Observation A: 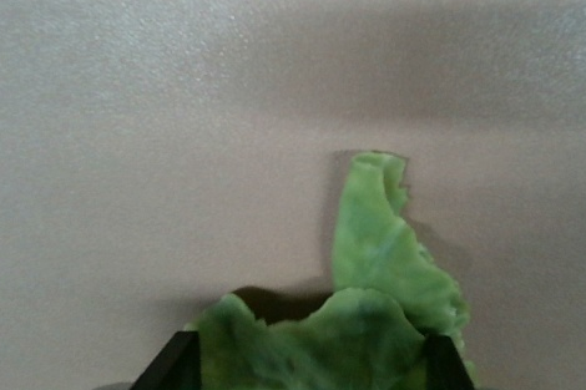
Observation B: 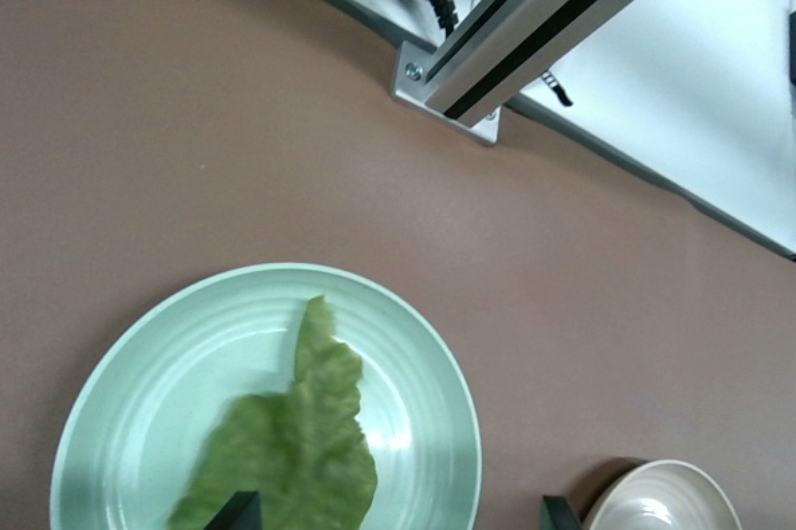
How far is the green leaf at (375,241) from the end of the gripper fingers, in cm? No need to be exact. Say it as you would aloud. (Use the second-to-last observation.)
six centimetres
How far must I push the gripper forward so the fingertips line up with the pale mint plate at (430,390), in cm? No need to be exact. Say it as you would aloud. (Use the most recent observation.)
thirteen centimetres
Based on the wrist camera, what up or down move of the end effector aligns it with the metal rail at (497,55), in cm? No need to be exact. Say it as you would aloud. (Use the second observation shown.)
twenty centimetres up
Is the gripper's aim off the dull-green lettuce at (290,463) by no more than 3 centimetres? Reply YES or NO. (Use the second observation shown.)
NO
